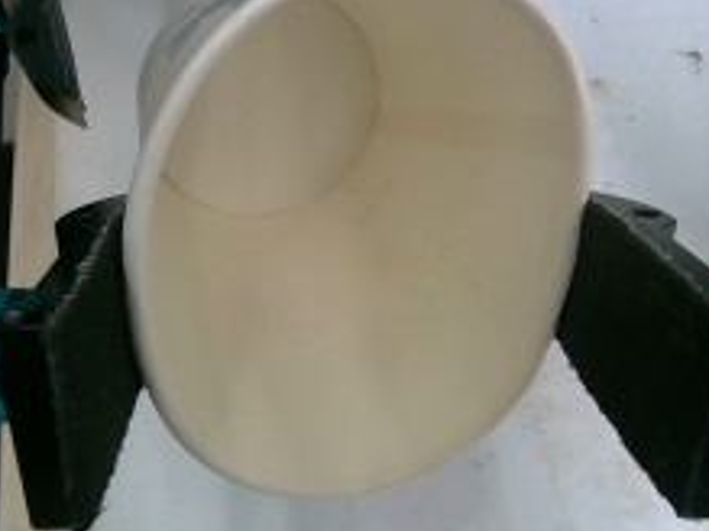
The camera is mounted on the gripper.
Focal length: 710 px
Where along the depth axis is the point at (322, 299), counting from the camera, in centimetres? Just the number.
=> 13.5
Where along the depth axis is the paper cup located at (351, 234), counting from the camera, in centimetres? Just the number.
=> 14.8
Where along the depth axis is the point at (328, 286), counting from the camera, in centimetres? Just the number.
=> 13.8
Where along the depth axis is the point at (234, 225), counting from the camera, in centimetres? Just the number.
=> 15.2
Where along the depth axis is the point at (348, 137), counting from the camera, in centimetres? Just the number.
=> 14.9
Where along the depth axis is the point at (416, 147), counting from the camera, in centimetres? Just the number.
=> 13.6
